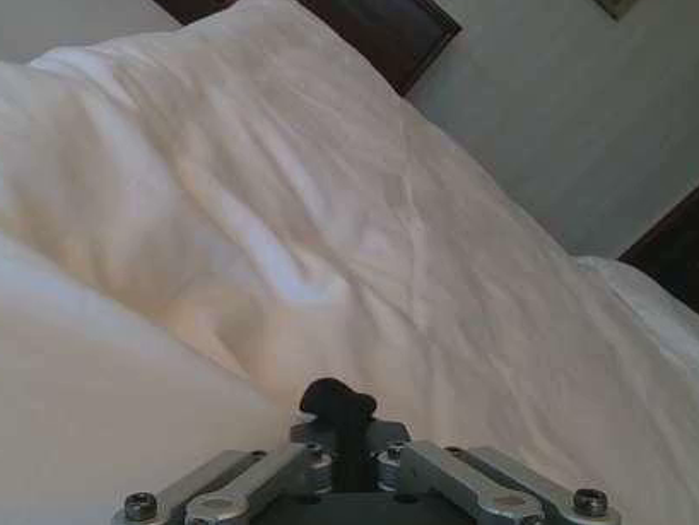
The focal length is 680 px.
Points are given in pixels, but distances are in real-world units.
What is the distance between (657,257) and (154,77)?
12.090ft

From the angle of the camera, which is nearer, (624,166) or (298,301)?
(298,301)

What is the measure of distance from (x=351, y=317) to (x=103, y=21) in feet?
3.111

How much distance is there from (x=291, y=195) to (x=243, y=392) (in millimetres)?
251

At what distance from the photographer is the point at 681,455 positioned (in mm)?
740

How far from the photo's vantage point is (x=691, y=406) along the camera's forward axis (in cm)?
95.8

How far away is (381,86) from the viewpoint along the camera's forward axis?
4.214ft

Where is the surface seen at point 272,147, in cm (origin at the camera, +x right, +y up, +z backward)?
(-6.1, 9.0, -53.3)

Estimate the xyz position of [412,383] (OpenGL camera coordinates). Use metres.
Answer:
(0.032, -0.062, -0.344)

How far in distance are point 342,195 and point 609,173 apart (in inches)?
135.05

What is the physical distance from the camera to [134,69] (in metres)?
0.450

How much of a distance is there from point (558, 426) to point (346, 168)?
0.278m

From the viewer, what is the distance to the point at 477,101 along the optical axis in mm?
3532

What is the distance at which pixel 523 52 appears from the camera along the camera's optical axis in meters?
3.441

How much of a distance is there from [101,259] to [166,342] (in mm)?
49

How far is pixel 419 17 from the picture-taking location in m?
2.941

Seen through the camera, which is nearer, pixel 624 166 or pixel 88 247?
pixel 88 247

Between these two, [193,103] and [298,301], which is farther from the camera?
[193,103]

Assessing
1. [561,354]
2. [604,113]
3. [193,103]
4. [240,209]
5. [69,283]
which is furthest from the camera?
[604,113]

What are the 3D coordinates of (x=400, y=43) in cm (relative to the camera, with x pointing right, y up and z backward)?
(22.0, 95.1, -298.2)

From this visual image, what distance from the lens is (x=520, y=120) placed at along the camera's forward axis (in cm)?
356.8

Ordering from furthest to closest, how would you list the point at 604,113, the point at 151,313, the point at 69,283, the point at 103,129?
the point at 604,113 → the point at 103,129 → the point at 151,313 → the point at 69,283

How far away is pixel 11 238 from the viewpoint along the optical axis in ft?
0.786
